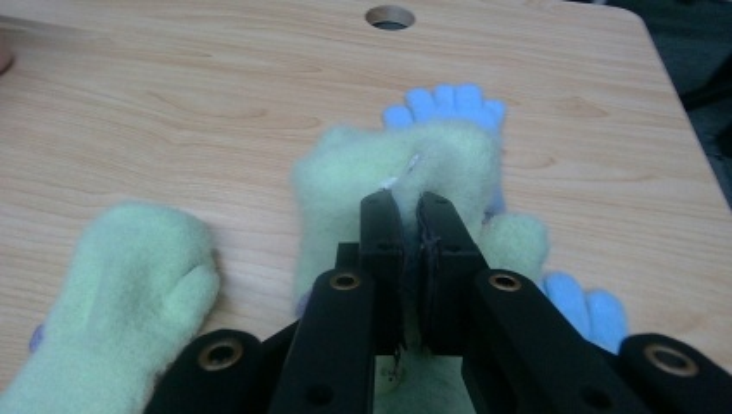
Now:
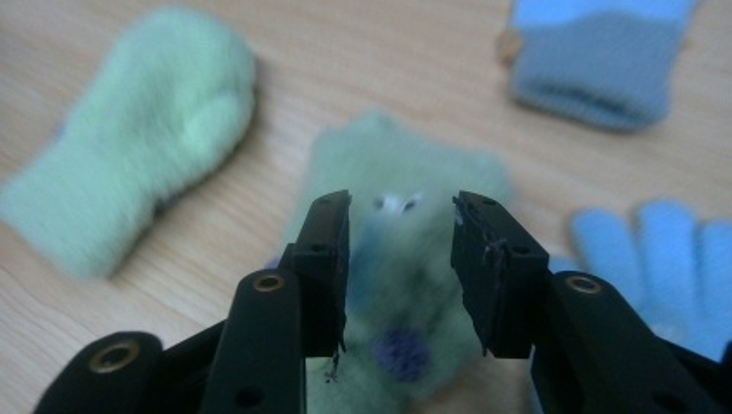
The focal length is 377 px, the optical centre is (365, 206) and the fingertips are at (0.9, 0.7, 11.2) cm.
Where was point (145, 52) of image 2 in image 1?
[116, 249]
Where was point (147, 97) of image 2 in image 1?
[128, 288]
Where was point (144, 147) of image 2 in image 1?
[135, 333]
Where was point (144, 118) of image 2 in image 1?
[129, 307]
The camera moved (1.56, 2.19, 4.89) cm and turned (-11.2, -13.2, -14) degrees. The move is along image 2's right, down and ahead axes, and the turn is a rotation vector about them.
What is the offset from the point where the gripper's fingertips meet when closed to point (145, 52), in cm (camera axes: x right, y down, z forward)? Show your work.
Same point in image 1: (116, 249)
Lens distortion: small
Without the rotation = (116, 249) rotated by (11.2, 13.2, 14) degrees = (229, 129)
Shift in x = 229 - 145 = 84 px
Pixels from centre = 229 - 365 = -136 px
Depth = (focal length * move right - pixels from centre * move ahead) / shift = (377 * 1.56 - (-136) * 4.89) / 84 = (588.12 - (-665.04)) / 84 = 1253.16 / 84 = 14.9 cm
Right of the camera ~ -8.8 cm
Down from the camera ~ -6.2 cm
Offset = (right, down, depth) - fingertips = (-8.8, -6.2, 14.9) - (0.9, 0.7, 11.2) = (-9.7, -6.9, 3.7) cm
Between the fingers? no
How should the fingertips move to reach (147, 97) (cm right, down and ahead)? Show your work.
Same point in image 1: (128, 288)
Lens distortion: small
Without the rotation = (128, 288) rotated by (11.2, 13.2, 14) degrees = (234, 166)
Shift in x = 234 - 147 = 87 px
Pixels from centre = 234 - 365 = -131 px
Depth = (focal length * move right - pixels from centre * move ahead) / shift = (377 * 1.56 - (-131) * 4.89) / 87 = (588.12 - (-640.59)) / 87 = 1228.71 / 87 = 14.1 cm
Right of the camera = (x - centre x) * depth / focal length = (147 - 365) * 14.1 / 377 = -8.2 cm
Down from the camera = (y - centre y) * depth / focal length = (97 - 206) * 14.1 / 377 = -4.1 cm
Offset = (right, down, depth) - fingertips = (-8.2, -4.1, 14.1) - (0.9, 0.7, 11.2) = (-9.1, -4.8, 2.9) cm
Between the fingers? no
